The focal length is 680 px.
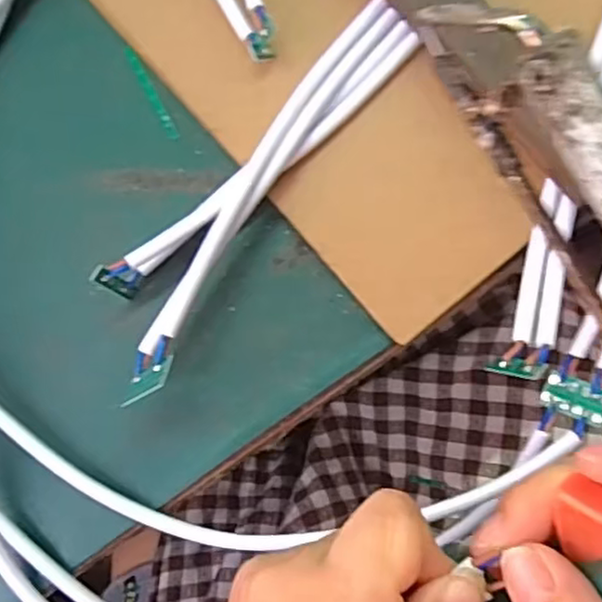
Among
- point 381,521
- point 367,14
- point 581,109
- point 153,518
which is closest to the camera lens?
point 581,109

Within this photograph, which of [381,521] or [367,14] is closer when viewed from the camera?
[381,521]

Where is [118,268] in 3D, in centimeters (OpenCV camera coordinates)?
(-7.3, -1.2, 26.8)

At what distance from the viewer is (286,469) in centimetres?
44.0

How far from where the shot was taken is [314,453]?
40.6 centimetres

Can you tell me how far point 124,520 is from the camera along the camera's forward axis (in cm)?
26.3

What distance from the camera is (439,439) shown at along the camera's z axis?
40.2 centimetres

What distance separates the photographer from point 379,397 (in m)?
0.415

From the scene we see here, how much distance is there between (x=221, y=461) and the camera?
0.267 meters

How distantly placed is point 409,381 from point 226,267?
0.545 feet

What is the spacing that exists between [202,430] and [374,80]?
155 millimetres

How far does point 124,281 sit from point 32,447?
0.253ft

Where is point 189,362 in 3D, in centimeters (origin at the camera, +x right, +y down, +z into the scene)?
(-4.6, 2.6, 27.4)

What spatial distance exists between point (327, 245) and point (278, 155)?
4.0 centimetres

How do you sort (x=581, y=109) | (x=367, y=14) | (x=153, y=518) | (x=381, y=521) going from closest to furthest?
(x=581, y=109) → (x=381, y=521) → (x=153, y=518) → (x=367, y=14)

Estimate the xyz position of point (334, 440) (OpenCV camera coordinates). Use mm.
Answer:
(20, 87, 414)

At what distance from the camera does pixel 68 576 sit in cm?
26.1

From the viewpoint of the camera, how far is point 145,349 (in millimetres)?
260

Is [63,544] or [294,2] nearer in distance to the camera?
[63,544]

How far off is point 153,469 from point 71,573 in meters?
0.055

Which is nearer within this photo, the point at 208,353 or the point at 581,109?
the point at 581,109

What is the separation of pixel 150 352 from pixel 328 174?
0.101 m

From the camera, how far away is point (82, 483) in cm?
26.2
